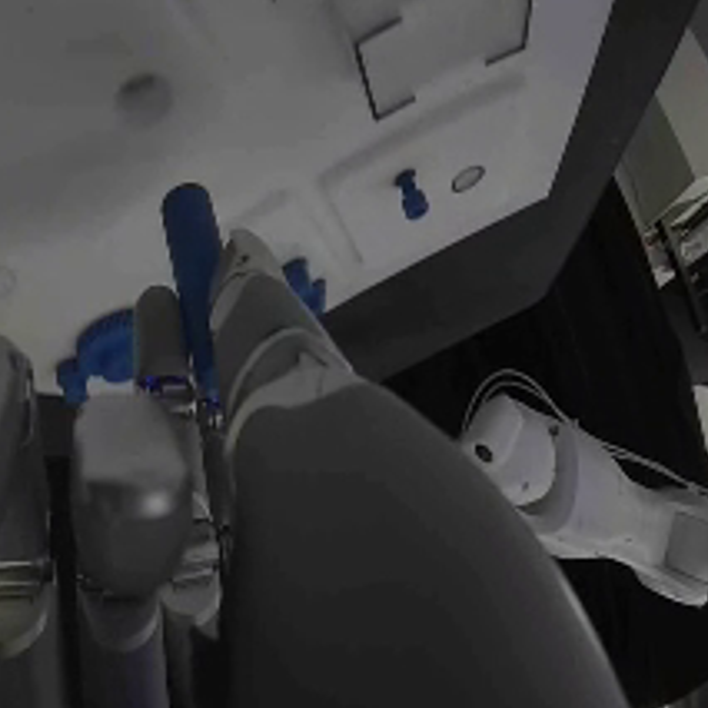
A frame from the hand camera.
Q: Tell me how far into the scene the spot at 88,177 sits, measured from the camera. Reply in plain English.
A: The camera is 13.6cm from the spot at 88,177.
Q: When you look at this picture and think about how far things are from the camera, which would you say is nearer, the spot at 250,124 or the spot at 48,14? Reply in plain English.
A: The spot at 48,14 is nearer.
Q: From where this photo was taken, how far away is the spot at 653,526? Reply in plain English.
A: Somewhere near 43.4cm.
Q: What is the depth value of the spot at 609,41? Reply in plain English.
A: 21.0cm or so.
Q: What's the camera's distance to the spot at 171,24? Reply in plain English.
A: Depth: 10.7cm.
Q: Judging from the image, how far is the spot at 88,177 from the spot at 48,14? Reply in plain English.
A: roughly 5.8cm
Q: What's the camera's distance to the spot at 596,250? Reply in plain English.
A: Roughly 142.3cm from the viewpoint.
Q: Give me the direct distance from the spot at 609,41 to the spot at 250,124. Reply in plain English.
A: ~19.6cm
